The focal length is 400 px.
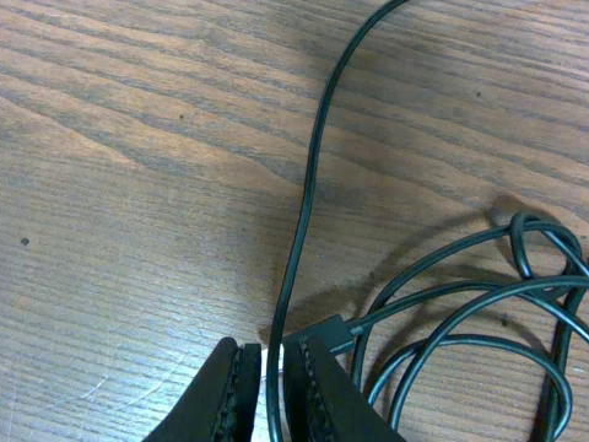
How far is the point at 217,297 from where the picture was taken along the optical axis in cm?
17.6

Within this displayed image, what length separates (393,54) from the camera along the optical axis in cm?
20.0

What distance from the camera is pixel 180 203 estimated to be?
18.1 cm

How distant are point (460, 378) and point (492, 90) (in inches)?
5.43

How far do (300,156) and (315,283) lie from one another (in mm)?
59

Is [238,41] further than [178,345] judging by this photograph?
Yes

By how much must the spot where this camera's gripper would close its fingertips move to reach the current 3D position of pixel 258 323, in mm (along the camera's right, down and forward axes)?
(-9, 12, 81)

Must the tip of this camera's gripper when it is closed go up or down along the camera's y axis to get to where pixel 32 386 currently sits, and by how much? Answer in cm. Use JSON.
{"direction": "down", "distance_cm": 3.8}

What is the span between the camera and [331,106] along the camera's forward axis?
0.636 ft

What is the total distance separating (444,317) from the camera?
0.18m

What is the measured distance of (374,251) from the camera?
0.607ft

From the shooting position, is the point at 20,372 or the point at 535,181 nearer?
the point at 20,372

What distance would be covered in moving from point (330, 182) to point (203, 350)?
3.75 inches

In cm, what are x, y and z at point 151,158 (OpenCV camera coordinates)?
(-6.7, -2.9, 18.3)

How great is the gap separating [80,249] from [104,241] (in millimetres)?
12

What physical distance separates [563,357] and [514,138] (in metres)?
0.10

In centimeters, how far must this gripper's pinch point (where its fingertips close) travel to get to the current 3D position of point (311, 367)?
2.3

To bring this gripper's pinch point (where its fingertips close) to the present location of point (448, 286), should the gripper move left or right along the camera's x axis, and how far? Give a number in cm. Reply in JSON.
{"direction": "right", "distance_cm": 7.3}

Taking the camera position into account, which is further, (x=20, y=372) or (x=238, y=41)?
(x=238, y=41)

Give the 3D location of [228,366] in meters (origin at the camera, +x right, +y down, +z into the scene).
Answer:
(-0.013, 0.028, 0.077)

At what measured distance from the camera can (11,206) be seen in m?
0.17

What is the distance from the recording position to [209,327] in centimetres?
17.4

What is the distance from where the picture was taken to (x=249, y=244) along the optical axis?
0.18m

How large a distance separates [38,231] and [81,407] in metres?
0.08

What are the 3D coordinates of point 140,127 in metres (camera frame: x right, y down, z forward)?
(-0.074, -0.045, 0.185)
